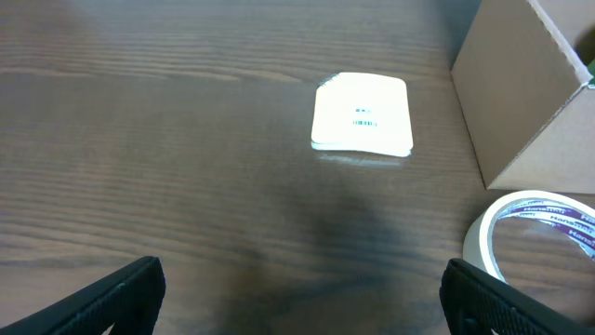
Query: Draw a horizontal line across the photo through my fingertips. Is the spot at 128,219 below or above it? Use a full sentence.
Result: The spot at 128,219 appears above the fingertips in the photo.
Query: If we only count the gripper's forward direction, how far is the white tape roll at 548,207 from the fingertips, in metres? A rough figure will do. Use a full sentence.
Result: Ignoring sideways offset, the white tape roll at 548,207 is ahead of the fingertips along the tool axis by 0.09 metres.
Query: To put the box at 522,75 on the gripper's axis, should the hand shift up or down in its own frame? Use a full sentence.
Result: In the gripper's own frame, the vertical direction toward the box at 522,75 is up.
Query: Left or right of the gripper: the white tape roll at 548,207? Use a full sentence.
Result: To grasp the white tape roll at 548,207, the jaws have to slide right.
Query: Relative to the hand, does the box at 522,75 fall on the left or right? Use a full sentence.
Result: With the gripper as reference, the box at 522,75 sits to the right.
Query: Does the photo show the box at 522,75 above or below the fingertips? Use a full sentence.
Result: The box at 522,75 appears above the fingertips in the photo.
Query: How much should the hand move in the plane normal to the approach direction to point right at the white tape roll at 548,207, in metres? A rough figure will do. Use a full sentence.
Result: The in-plane displacement from the gripper axis to the white tape roll at 548,207 amounts to 0.16 metres to the right and 0.04 metres down.
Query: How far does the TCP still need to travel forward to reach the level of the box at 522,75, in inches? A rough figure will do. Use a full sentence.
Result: Projected onto the approach axis, the distance from the fingertips to the box at 522,75 comes to 5 inches.
